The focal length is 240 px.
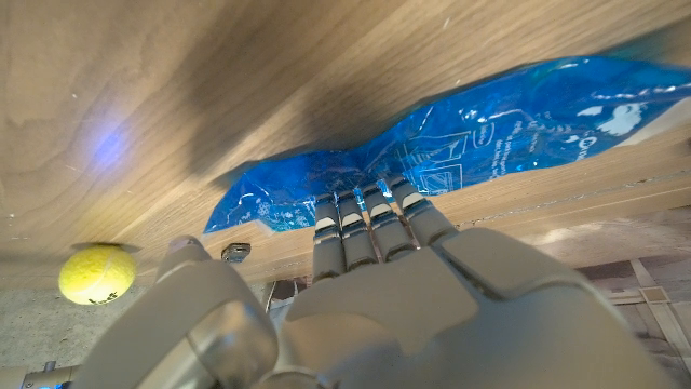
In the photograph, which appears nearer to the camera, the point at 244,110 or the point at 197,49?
the point at 197,49

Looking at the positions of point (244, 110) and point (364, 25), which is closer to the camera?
point (364, 25)

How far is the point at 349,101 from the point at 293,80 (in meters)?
0.025

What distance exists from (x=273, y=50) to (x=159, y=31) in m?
0.037

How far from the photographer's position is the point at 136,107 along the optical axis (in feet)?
0.344

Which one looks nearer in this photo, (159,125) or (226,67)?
(226,67)

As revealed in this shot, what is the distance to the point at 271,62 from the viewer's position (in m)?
0.090

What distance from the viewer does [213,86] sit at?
98mm

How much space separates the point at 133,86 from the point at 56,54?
0.021 meters

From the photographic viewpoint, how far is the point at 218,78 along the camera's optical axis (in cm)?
9.5

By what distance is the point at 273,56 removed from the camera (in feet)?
0.291

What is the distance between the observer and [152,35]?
81mm

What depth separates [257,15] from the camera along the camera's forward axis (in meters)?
0.078

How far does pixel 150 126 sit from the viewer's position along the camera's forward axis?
0.114m

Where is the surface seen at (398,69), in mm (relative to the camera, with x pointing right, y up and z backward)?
(23, 48, -95)

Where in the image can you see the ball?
(98, 273)

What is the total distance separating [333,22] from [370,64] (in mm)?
20

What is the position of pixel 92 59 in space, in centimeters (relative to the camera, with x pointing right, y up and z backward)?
(-9.0, 4.7, -8.7)
